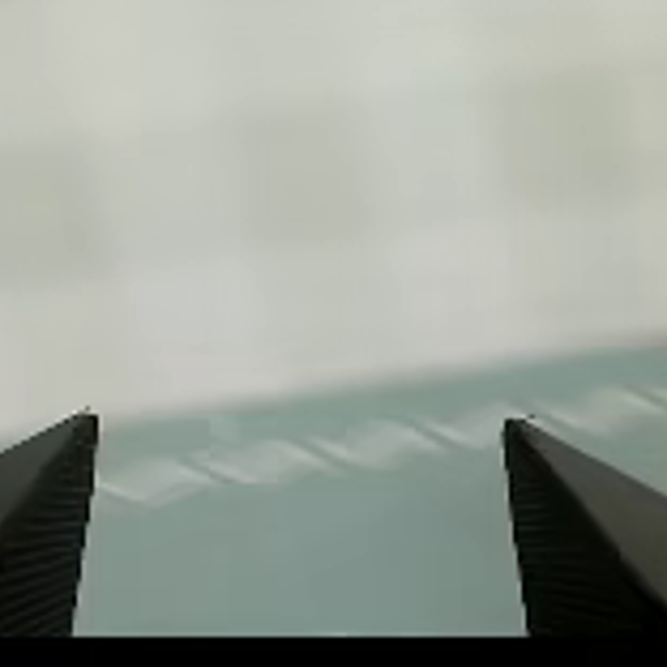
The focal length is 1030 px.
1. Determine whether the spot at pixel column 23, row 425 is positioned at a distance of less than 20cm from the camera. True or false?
False.
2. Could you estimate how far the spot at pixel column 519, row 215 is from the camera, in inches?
It's 11.9in away.
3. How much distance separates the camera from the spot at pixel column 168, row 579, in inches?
12.4in.
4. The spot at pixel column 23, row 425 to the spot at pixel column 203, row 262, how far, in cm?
I'd say 7.3cm.
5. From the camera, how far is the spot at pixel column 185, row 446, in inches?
That's 12.2in.
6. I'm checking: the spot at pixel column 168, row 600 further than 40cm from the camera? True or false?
False.
